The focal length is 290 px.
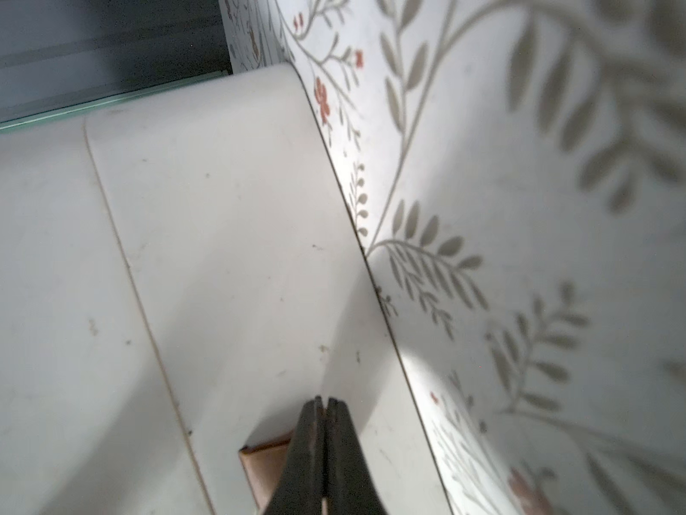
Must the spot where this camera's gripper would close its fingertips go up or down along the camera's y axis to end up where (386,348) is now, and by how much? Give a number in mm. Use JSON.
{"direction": "up", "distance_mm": 19}

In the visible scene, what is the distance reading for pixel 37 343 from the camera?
3.05 inches

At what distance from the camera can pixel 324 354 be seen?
99 millimetres

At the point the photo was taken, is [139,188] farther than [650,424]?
Yes

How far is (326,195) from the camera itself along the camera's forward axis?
0.103 meters

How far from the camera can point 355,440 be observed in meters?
0.076

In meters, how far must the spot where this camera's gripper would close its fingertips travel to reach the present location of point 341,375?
0.013

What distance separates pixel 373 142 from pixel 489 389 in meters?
0.060

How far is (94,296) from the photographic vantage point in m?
0.082

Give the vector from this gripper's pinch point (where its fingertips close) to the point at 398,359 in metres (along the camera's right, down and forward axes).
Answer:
(0.024, -0.015, 0.010)

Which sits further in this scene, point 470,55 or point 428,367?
point 428,367

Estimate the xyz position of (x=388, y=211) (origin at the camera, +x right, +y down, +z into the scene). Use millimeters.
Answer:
(12, -12, 79)

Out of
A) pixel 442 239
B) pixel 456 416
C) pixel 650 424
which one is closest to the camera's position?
pixel 650 424

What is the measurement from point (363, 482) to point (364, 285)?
5.4 cm

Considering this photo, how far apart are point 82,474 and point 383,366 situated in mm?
94

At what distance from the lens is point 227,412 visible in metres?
0.090

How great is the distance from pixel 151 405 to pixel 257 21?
0.545ft

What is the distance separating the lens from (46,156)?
0.082 meters

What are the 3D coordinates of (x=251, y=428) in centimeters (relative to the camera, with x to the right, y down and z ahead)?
(-2.9, 5.1, 9.1)

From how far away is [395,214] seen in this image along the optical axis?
0.249 feet

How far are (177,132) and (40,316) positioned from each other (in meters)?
0.065

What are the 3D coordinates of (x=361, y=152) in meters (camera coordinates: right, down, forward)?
(0.005, -0.028, 0.083)

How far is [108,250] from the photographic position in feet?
0.276

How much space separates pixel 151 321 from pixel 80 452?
38 millimetres

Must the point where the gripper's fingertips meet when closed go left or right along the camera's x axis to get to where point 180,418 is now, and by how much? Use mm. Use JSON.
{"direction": "left", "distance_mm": 45}

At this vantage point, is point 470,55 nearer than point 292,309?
Yes

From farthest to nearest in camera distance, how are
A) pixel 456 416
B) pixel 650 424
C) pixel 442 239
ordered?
1. pixel 456 416
2. pixel 442 239
3. pixel 650 424
